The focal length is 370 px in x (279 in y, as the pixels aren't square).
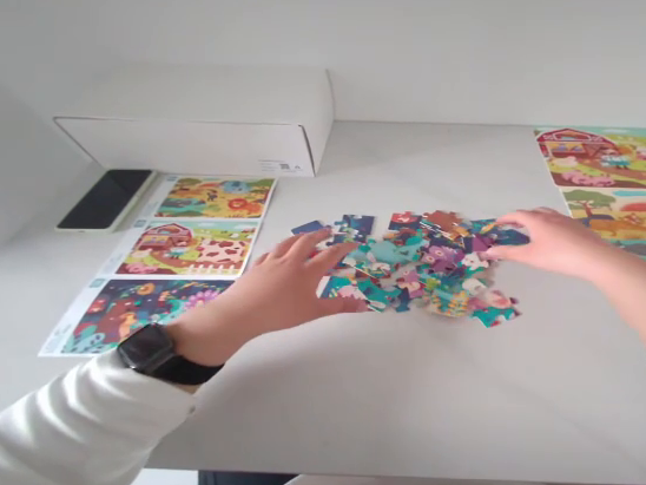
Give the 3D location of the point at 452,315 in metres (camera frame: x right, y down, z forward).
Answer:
(0.145, 0.110, 0.401)

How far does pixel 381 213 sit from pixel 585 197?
328 millimetres

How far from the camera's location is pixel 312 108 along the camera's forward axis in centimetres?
65.8

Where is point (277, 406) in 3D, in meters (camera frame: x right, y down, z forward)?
(-0.043, 0.222, 0.401)

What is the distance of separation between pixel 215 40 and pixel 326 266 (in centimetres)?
66.0

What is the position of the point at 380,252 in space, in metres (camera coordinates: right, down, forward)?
(0.076, 0.017, 0.481)

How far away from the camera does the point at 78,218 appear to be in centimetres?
60.4

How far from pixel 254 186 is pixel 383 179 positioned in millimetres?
207

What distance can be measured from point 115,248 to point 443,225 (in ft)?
1.487

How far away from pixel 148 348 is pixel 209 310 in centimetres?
5.4

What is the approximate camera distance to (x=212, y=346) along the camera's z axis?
1.074 feet

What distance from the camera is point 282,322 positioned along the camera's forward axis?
362 millimetres

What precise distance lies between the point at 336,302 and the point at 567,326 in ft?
0.853

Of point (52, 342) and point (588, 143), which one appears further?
point (588, 143)

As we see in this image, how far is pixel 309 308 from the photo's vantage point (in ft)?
1.244

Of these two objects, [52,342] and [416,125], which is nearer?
[52,342]

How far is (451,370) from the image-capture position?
386 mm

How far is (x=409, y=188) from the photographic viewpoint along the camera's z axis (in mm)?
576

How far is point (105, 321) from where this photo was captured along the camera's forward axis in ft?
1.571

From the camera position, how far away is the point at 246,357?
1.378 feet
